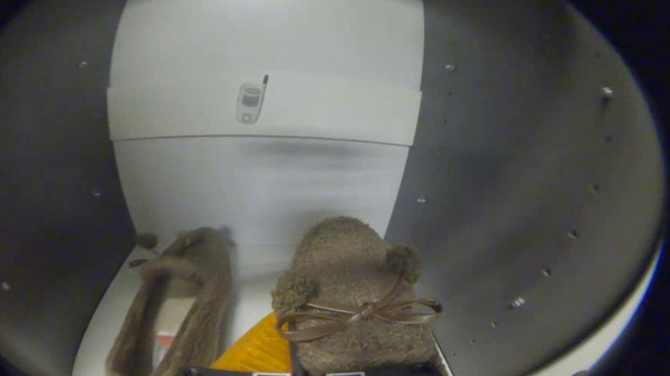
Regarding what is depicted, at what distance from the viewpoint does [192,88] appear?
20.1 cm

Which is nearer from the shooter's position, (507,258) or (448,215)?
(507,258)

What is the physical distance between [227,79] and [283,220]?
19.2cm

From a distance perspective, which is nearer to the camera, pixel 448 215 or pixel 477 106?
pixel 477 106

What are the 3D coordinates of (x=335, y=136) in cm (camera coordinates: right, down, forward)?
(0.1, -6.1, 25.4)

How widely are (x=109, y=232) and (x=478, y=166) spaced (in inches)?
14.46

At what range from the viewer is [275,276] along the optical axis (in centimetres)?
25.0

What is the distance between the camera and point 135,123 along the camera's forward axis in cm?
19.8

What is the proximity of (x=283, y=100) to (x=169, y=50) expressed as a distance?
0.455 ft

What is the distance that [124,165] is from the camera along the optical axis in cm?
21.4

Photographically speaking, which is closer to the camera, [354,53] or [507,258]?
[507,258]

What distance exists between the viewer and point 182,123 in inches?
8.43

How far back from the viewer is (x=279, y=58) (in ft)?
0.679

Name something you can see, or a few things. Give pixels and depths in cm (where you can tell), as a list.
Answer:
- thin bow (358, 313)
- cabinet floor (251, 228): 28.7 cm
- shoe cabinet (522, 175)
- pale back panel (270, 37): 19.5 cm

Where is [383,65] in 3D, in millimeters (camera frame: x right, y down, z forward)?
(53, -144, 227)

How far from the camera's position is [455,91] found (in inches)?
7.24

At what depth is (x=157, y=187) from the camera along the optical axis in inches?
9.35

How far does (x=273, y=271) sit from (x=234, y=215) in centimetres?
8.8
